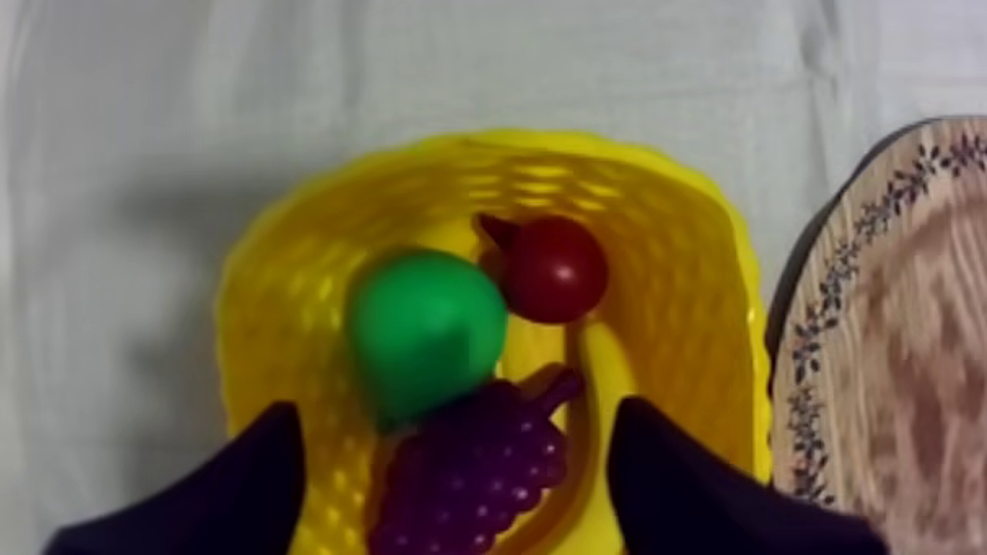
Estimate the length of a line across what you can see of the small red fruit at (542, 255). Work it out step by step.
Real size: about 4.8 cm
Edges: (541, 323), (543, 217)
Apparent size = sqrt((543 - 541)^2 + (323 - 217)^2) = 106 px
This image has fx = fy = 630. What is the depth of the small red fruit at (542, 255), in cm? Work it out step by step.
Distance = focal length * real size / apparent size = 630 * 4.8 / 106 = 28.5 cm
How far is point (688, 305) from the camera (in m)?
0.241
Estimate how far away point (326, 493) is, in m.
0.254
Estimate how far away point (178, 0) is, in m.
0.354
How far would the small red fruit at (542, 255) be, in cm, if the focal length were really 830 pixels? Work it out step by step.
Distance = focal length * real size / apparent size = 830 * 4.8 / 106 = 37.6 cm
